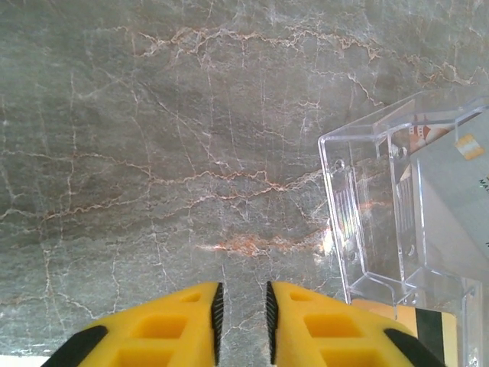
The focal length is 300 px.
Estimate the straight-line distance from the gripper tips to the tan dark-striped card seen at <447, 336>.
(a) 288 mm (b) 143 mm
(b)
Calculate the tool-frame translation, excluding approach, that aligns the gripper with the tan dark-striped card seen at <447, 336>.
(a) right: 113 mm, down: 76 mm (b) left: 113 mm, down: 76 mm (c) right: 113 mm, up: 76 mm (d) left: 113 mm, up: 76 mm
(a)
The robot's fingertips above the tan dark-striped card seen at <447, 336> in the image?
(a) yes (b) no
(a)
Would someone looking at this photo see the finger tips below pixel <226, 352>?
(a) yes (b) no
(b)
